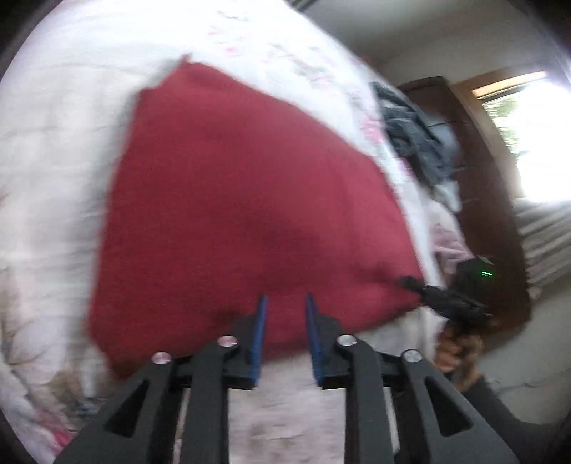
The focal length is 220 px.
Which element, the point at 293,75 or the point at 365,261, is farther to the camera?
the point at 293,75

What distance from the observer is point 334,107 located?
1.354 feet

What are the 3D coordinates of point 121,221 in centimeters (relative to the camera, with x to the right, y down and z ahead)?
(-9.3, -1.2, 9.9)

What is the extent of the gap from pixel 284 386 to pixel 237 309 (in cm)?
7.8

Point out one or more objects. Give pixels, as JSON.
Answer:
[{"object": "floral bedsheet", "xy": [54, 161]}]

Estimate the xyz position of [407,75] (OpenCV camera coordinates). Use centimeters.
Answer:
(95.9, -130.9, 114.6)

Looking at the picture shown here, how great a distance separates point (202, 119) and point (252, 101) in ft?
0.264

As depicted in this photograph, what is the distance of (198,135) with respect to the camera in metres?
0.146

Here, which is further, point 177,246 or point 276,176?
point 276,176

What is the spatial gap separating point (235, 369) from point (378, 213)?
310mm

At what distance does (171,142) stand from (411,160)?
0.816 m

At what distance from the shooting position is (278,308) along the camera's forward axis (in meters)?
0.152

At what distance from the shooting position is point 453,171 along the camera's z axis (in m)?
0.963

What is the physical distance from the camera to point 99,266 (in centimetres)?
8.6

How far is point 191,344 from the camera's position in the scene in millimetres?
106

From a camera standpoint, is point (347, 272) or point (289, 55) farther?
point (289, 55)

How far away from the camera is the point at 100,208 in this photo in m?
0.093

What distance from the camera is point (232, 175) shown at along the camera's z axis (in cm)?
15.4
